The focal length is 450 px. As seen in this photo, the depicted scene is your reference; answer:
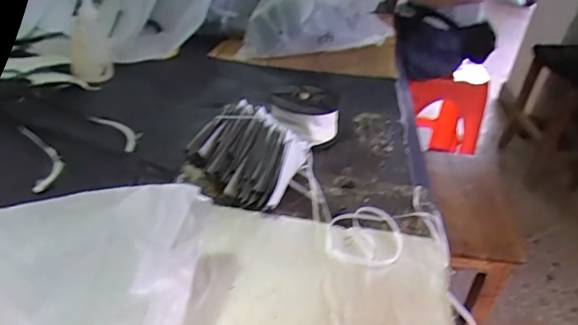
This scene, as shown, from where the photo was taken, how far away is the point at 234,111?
0.512 m

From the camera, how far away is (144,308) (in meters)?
0.279

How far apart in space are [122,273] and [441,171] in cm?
92.1

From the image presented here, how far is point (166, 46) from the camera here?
0.846 meters

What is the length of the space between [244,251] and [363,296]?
118mm

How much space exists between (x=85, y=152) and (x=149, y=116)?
16.9 cm

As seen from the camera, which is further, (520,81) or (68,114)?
(520,81)

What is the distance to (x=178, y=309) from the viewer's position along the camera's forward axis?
1.057ft

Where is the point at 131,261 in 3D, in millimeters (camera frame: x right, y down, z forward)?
(-100, 63, 284)

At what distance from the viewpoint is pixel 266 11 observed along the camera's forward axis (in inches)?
34.18

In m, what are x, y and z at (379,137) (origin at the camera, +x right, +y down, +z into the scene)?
(0.129, -0.035, 0.639)

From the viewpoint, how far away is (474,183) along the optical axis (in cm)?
104.3

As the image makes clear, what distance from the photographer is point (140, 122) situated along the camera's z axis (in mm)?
729

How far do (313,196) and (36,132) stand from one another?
15.11 inches

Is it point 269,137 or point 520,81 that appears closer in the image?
point 269,137

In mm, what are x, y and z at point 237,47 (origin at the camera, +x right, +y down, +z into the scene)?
(-104, -234, 911)

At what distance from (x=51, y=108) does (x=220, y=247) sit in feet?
1.256

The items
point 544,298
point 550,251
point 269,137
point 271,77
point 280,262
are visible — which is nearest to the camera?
point 280,262

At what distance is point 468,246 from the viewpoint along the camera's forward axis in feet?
2.673

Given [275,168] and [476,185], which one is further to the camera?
[476,185]

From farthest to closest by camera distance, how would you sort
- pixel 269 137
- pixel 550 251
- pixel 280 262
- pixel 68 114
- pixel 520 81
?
pixel 520 81, pixel 550 251, pixel 68 114, pixel 269 137, pixel 280 262

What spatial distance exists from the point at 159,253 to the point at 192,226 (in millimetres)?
66

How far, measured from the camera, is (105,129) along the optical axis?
62.0 centimetres
